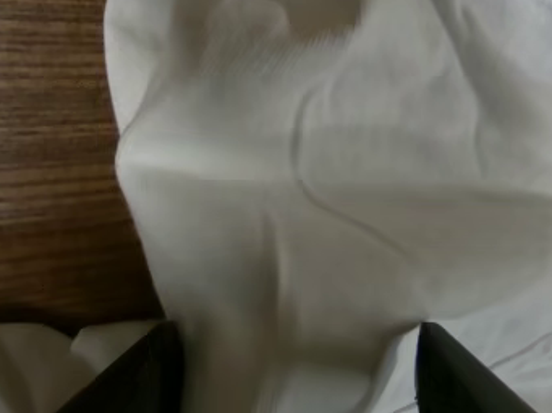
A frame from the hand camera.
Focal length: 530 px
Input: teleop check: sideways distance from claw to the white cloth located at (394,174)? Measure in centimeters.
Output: right: 2.2 centimeters
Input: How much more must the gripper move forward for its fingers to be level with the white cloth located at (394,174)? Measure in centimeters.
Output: 4.0 centimeters
